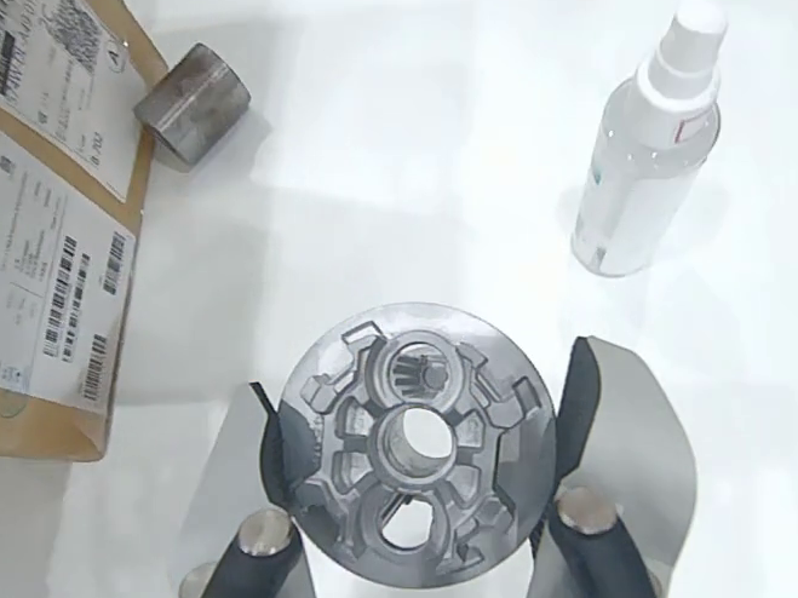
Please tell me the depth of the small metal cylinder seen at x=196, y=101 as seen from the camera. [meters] 0.288
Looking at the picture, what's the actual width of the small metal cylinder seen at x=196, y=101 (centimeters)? 5.3
